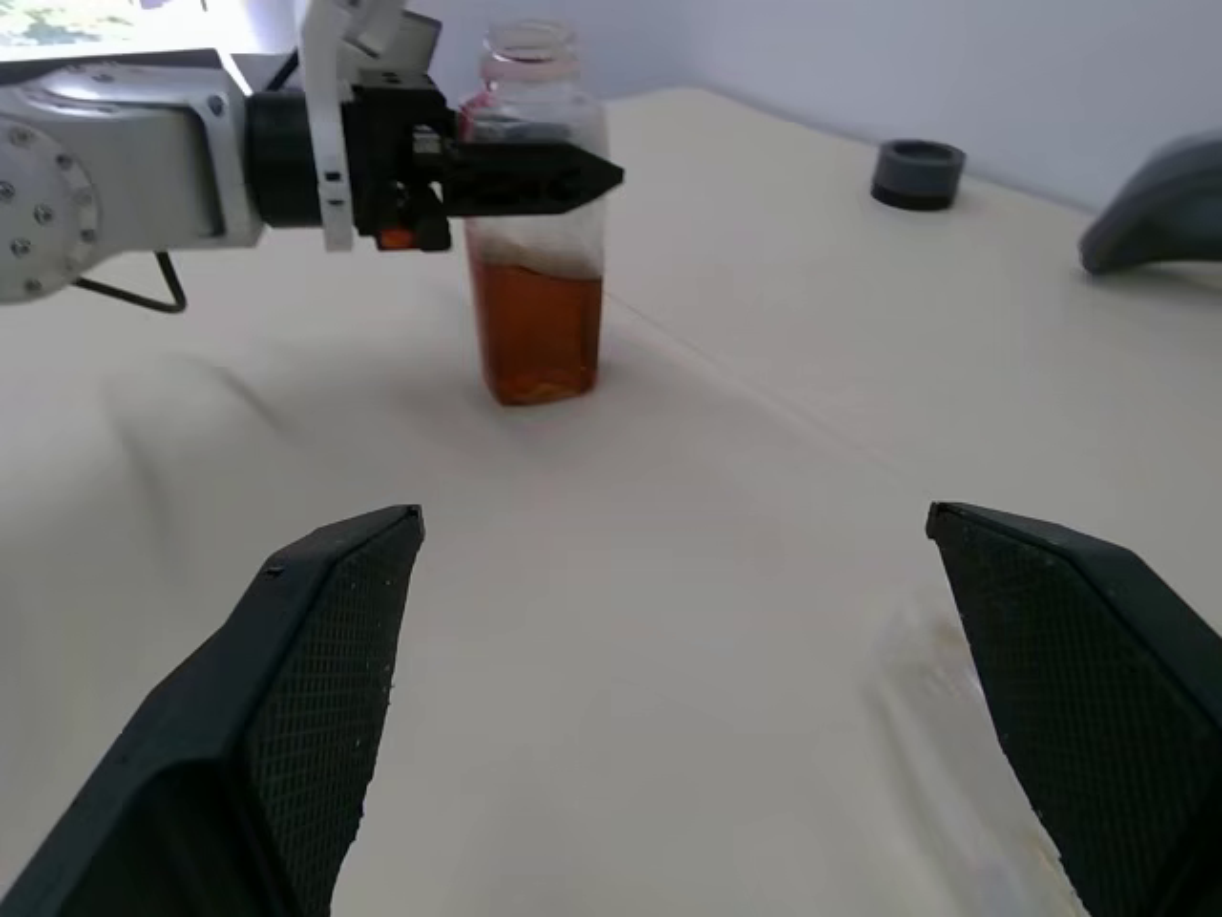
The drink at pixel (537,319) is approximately 2 in in width.
